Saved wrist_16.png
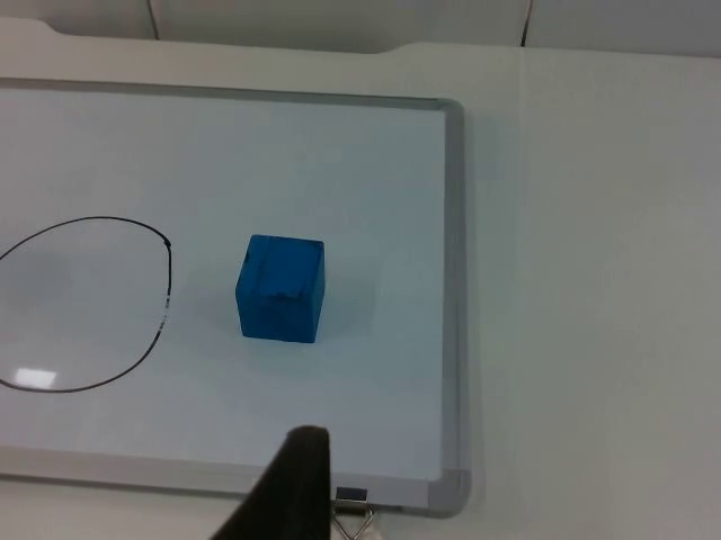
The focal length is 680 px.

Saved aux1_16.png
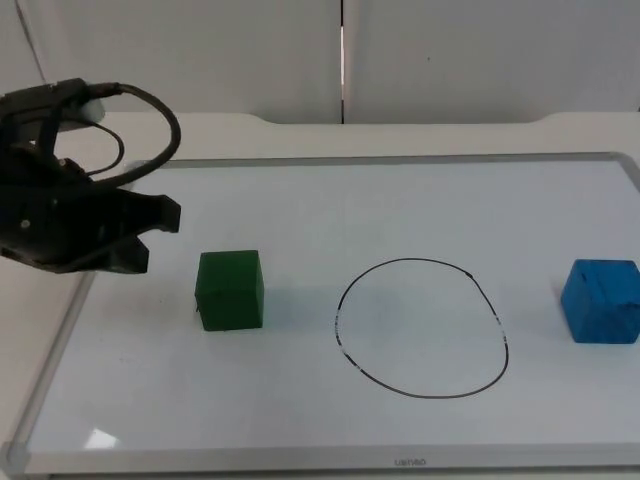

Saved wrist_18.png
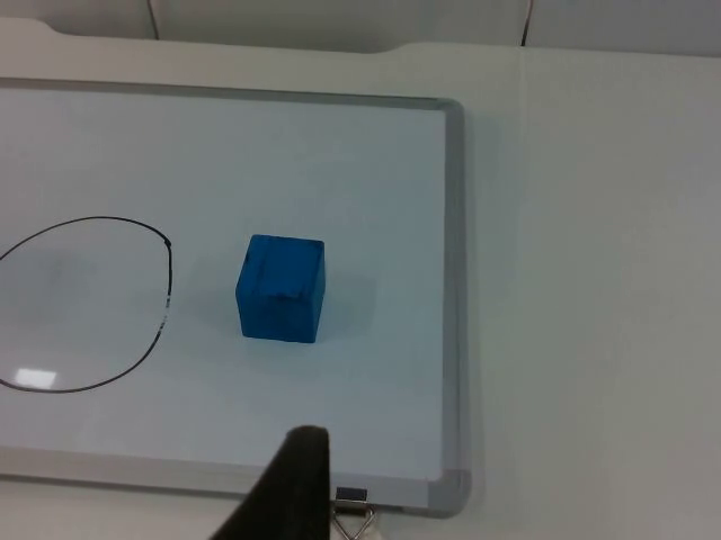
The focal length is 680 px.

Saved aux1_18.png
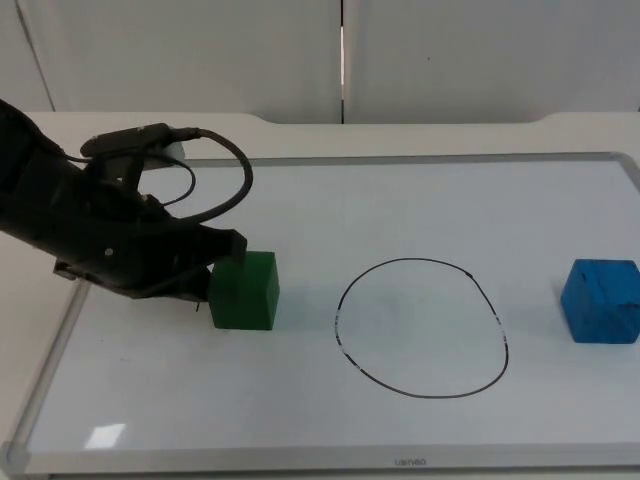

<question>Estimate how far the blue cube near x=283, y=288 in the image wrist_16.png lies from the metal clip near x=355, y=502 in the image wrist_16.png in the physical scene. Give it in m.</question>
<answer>0.134 m.</answer>
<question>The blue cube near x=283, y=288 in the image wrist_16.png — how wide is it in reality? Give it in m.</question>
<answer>0.058 m.</answer>
